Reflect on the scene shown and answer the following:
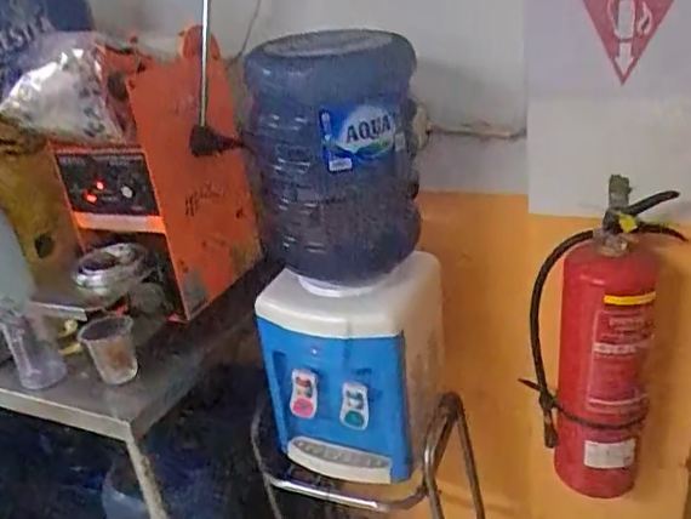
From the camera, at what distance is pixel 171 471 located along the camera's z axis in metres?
1.51

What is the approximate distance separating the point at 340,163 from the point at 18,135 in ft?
1.88

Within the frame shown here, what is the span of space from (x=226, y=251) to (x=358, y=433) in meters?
0.45

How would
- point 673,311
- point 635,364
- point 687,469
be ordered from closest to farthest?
point 635,364
point 673,311
point 687,469

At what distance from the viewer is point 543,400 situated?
124.5 centimetres

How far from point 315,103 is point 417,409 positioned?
0.71m

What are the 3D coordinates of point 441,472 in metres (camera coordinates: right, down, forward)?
(0.222, 0.491, 1.590)

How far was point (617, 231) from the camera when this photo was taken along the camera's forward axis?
106.9 centimetres

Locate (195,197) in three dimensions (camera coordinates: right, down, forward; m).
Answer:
(-0.301, -0.125, 1.384)

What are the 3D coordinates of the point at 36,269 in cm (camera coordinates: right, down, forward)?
(-56.0, 1.9, 125.0)

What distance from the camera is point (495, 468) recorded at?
5.527 ft

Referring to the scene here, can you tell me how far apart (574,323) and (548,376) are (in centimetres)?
13.9

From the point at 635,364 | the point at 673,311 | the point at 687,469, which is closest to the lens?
the point at 635,364

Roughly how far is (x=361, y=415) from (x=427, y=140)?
25.48 inches

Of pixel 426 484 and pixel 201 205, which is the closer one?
pixel 426 484

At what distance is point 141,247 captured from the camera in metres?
1.25

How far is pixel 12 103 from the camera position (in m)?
1.13

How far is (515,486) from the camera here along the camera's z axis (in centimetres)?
167.1

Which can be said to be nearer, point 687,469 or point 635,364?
point 635,364

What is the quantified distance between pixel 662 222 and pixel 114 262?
3.018ft

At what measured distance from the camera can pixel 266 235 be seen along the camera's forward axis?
1.33 metres

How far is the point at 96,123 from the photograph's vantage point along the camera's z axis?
3.554 feet
